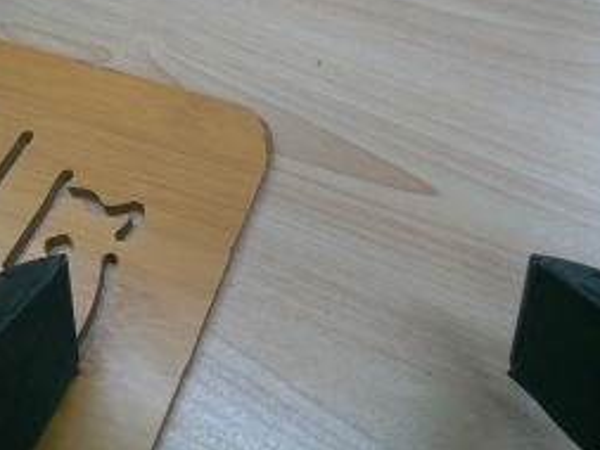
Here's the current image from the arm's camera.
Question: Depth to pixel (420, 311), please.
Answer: 115 millimeters

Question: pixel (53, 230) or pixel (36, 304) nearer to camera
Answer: Pixel (36, 304)

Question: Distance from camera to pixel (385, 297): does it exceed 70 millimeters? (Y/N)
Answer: Y

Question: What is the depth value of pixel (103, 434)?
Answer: 90 millimeters

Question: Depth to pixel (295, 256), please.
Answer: 118 millimeters

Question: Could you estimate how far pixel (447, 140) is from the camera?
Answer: 145 millimeters

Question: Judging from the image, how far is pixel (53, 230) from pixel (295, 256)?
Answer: 55 millimeters

